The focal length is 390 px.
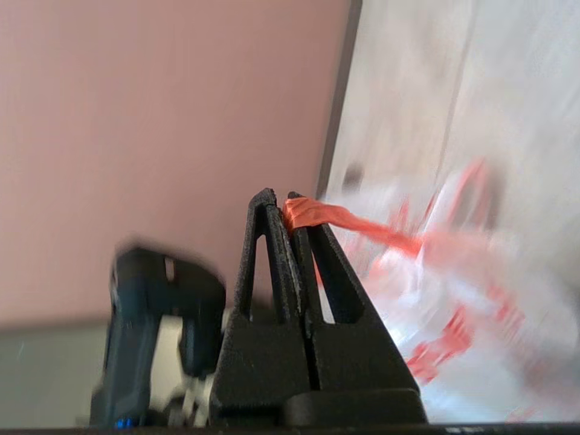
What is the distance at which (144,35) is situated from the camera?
2.293ft

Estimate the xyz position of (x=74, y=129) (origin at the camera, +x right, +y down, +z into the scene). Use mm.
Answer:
(-394, -160, 670)

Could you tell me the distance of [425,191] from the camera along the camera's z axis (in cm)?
85.6

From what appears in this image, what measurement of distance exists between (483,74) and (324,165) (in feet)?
1.35

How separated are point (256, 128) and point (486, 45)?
0.49 meters

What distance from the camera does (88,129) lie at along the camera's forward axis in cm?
67.7

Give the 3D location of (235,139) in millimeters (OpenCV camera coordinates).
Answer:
(-123, -174, 866)

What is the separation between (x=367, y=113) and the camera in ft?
3.22

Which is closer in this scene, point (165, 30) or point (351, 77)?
point (165, 30)

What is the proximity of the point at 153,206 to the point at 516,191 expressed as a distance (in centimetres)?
68.9

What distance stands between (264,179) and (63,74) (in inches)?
18.62

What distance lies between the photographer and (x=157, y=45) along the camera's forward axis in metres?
0.72

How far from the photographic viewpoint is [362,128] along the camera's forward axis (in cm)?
98.5

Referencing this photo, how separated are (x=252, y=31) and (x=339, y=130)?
13.21 inches

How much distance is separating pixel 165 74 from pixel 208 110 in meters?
0.11

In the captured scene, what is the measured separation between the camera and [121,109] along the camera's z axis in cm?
69.8

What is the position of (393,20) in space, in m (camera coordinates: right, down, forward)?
(0.247, -0.473, 0.953)

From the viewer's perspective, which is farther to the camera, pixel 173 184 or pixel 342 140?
pixel 342 140

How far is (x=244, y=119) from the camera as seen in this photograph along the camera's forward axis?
0.87m

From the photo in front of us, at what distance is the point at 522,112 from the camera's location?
2.431 ft
